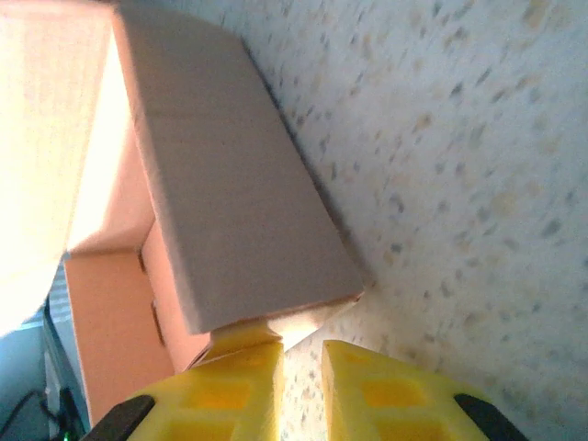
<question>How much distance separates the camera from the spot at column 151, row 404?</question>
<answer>It's 0.061 m away.</answer>
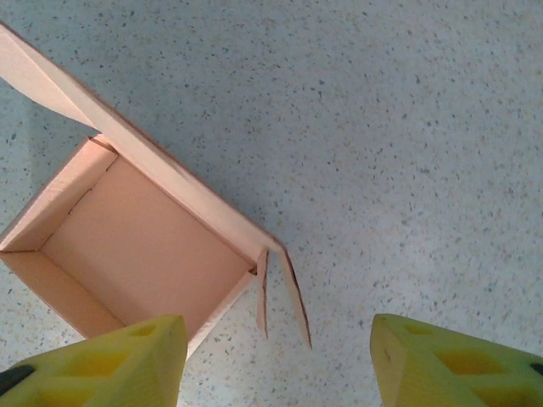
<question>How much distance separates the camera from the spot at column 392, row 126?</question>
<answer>It's 0.265 m away.</answer>
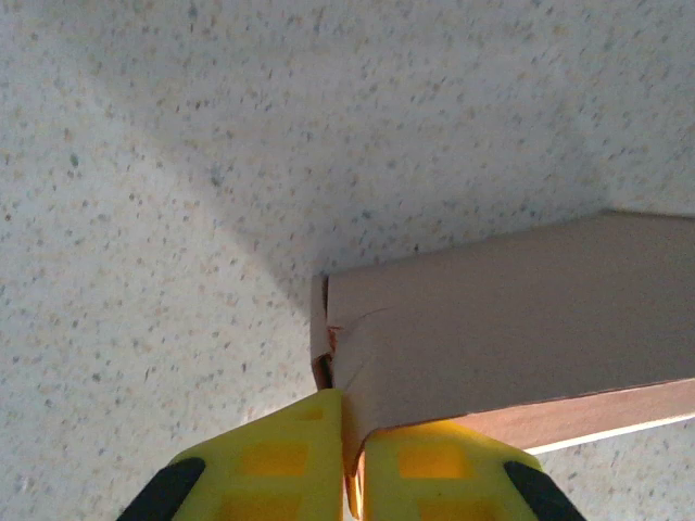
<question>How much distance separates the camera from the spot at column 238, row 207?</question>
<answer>It's 0.199 m away.</answer>
